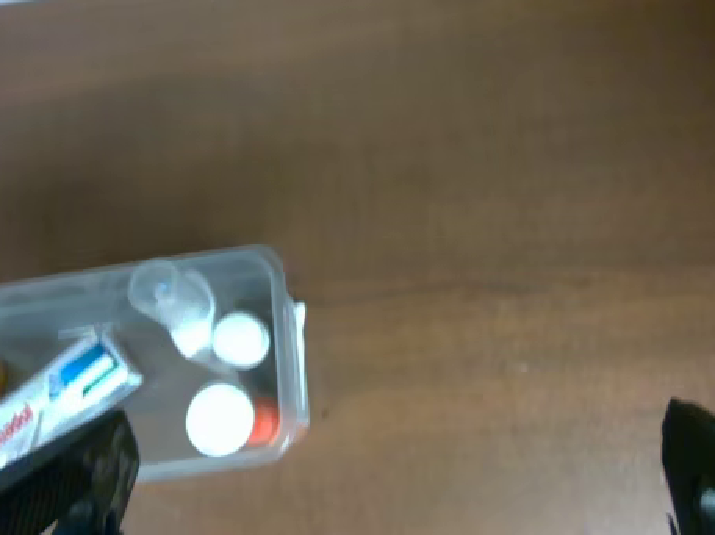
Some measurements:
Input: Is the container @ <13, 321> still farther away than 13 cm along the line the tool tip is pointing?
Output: yes
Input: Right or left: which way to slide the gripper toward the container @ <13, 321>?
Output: left
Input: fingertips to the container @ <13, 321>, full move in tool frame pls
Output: 28.3 cm to the left, 13.9 cm down and 25.6 cm forward
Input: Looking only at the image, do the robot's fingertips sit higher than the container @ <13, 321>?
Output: no
